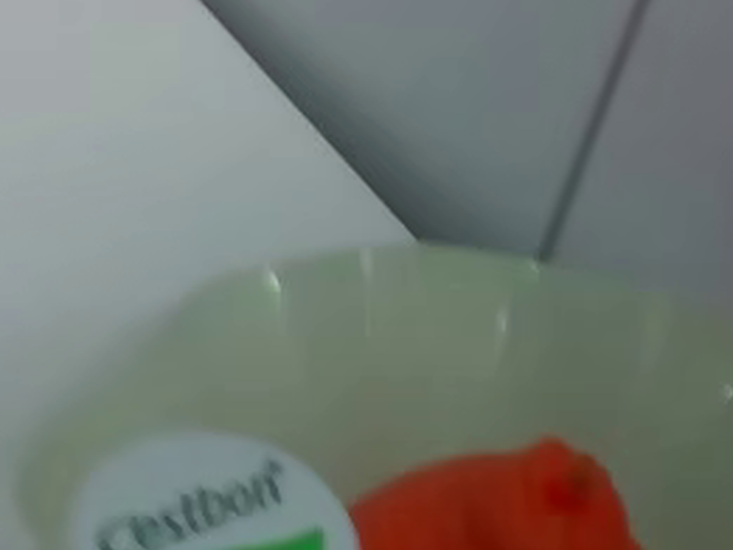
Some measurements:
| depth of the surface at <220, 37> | 563mm |
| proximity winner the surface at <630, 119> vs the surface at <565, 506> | the surface at <565, 506> |
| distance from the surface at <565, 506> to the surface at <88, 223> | 198mm |
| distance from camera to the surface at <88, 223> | 480mm |
